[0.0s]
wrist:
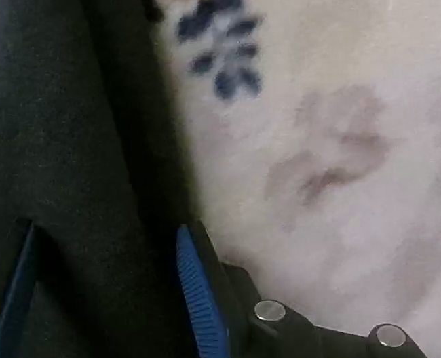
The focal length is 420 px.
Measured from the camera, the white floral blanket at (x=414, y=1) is 0.128 m away.
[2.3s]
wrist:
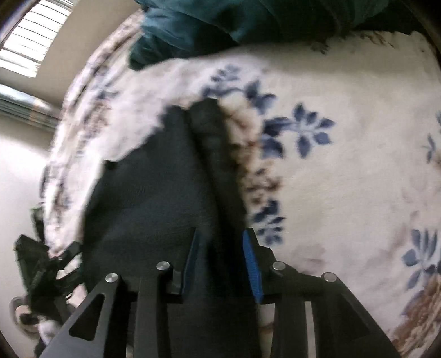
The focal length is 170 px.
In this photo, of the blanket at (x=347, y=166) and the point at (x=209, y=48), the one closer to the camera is the blanket at (x=347, y=166).
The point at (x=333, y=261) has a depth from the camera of 0.128 m.
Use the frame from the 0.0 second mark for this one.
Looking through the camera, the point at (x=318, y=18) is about 0.138 m away.
